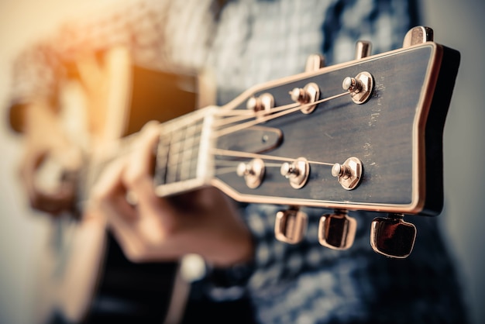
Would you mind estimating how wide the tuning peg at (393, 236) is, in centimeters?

2.0 centimeters

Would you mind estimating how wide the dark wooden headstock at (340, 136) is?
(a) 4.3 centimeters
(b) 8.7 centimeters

b

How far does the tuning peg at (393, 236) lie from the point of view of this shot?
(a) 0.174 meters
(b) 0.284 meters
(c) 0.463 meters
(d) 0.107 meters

b

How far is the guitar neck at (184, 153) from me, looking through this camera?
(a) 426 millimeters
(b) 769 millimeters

a

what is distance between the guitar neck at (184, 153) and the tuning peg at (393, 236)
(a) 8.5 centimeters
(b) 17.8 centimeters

b

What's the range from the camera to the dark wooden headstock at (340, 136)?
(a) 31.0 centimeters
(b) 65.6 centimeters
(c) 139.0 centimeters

a

